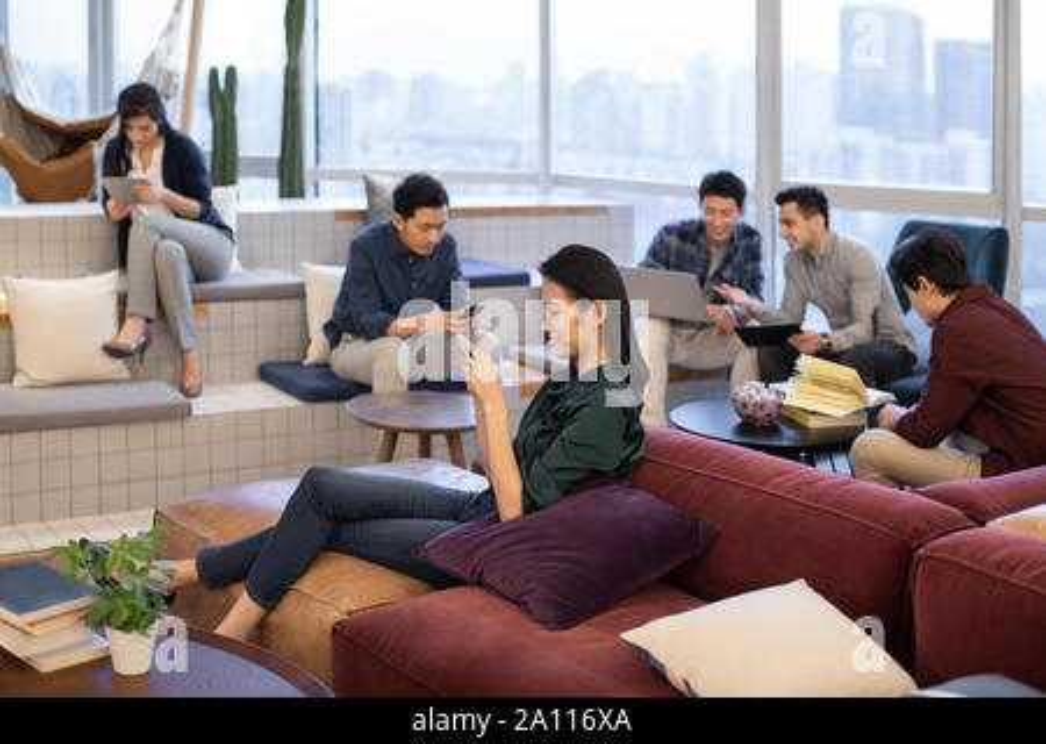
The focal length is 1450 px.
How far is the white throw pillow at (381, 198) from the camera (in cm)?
627.3
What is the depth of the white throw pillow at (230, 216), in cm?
603.3
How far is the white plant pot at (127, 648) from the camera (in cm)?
242.6
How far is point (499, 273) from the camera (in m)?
6.059
